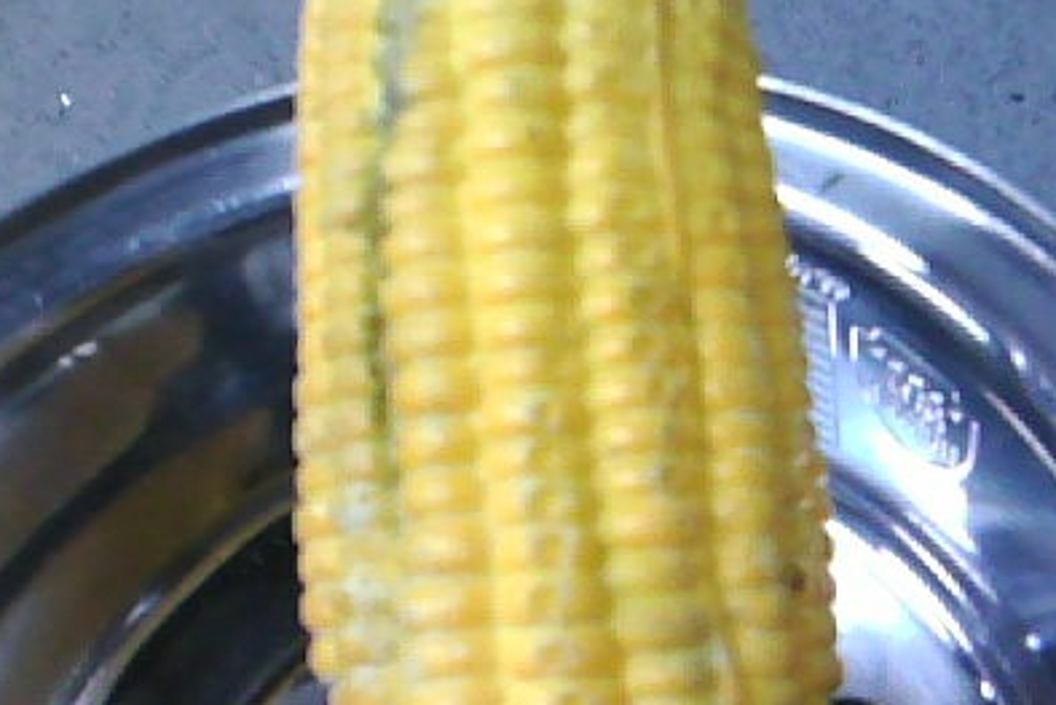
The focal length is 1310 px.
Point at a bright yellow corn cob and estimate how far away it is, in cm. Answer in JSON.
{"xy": [558, 524], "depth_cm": 9.1}
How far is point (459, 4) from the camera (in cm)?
9.9
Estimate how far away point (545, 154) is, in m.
0.097
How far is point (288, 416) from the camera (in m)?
0.254
